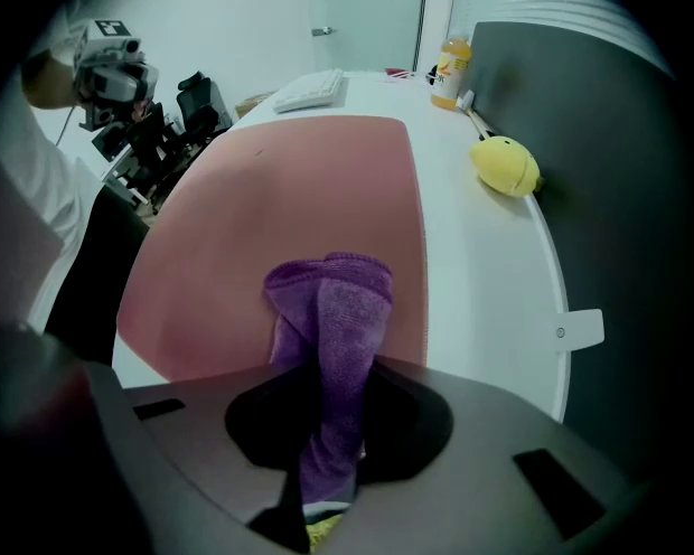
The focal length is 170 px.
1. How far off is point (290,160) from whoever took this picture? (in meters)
approximately 0.195 meters
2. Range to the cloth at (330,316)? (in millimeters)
approximately 96 millimeters
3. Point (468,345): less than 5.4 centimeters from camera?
no
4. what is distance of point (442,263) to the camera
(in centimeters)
approximately 14.1 centimeters
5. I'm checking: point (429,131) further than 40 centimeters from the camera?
no
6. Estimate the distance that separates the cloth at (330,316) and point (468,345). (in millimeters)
approximately 116 millimeters
